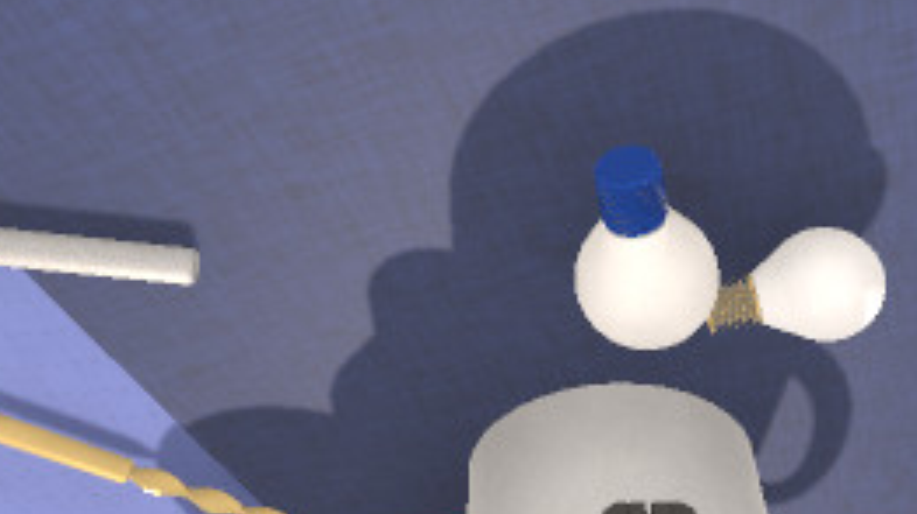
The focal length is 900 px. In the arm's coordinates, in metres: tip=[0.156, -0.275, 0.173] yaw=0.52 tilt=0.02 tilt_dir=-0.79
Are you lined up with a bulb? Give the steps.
Bulb: at (642, 257)
Spot straight below the gripper: (604, 185)
Gap right in the picture ≈ 0.008 m
Gap up in the picture ≈ -0.015 m
Picture right, in the arm's axes = (cos(yaw), sin(yaw)) = (cos(0.52), sin(0.52)) = (0.868, 0.497)
Picture up, in the arm's axes = (-sin(yaw), cos(yaw)) = (-0.497, 0.868)
Move = gap right × picture right + gap up × picture up = 0.008 × (0.868, 0.497) + (-0.015) × (-0.497, 0.868) = (0.014, -0.009) m
New position = tip + move = (0.156, -0.275) + (0.014, -0.009) = (0.170, -0.284) m
Length of the move = √(0.014² + (-0.009)²) = 0.017 m
Lined up (within 0.02 m)? 0.017 < 0.02, so yes
